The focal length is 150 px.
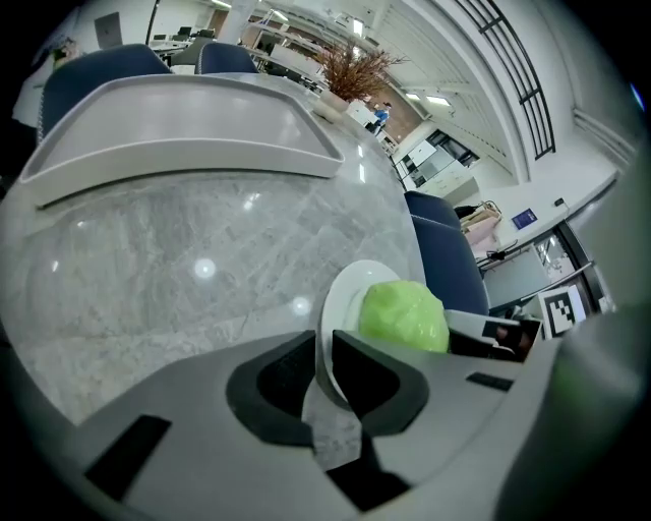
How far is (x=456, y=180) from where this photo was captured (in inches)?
96.78

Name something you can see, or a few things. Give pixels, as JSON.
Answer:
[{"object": "cabbage", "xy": [404, 316]}]

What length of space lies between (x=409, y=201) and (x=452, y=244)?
44.9cm

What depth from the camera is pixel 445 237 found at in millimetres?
332

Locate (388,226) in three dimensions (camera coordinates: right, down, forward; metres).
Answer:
(0.114, -0.057, 0.254)

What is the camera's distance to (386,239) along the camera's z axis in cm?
23.2

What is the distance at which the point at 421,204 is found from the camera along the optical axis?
0.615 meters

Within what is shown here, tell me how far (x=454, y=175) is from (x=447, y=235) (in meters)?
3.813

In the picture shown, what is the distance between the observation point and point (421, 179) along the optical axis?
3917 millimetres

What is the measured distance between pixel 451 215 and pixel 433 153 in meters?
4.899

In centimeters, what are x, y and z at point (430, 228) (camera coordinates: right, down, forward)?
(29.1, -8.3, 36.2)

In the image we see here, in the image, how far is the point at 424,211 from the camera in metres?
0.582

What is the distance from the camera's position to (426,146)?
3580 millimetres

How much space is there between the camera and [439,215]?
52.8 centimetres
